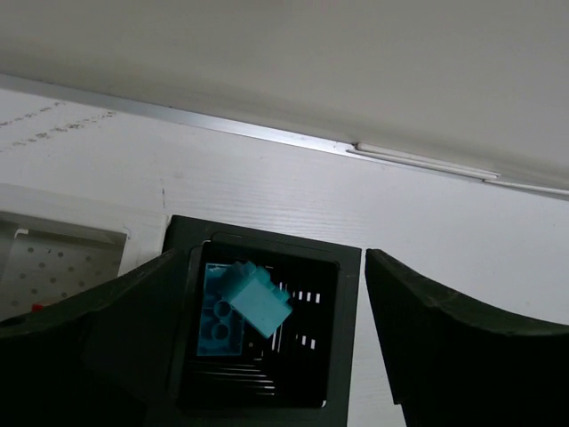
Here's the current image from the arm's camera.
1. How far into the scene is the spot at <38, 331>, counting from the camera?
Estimated at 6.6 centimetres.
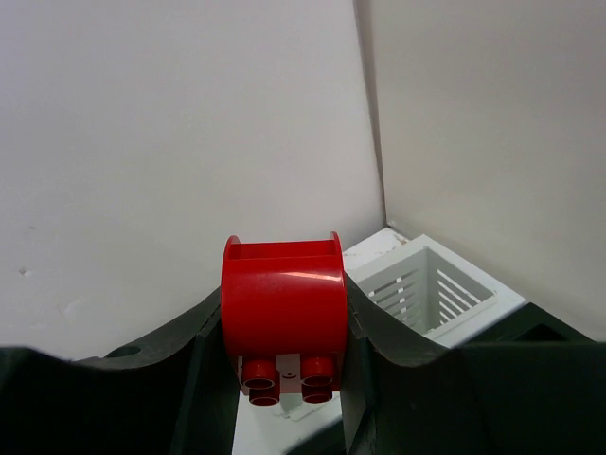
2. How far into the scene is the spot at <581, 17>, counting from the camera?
Estimated at 26.6 centimetres.
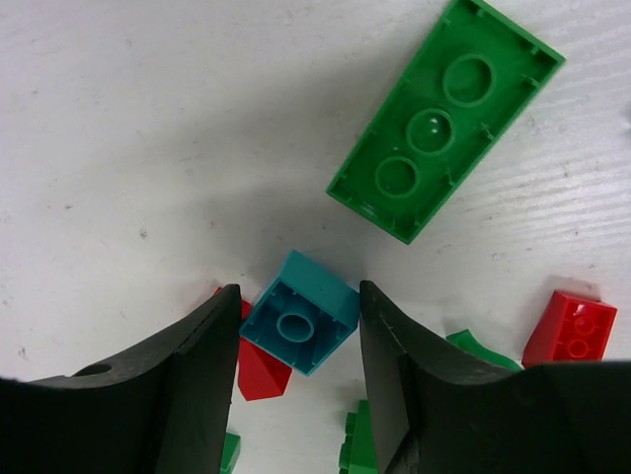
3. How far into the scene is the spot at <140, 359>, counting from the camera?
Estimated at 8.0 centimetres.
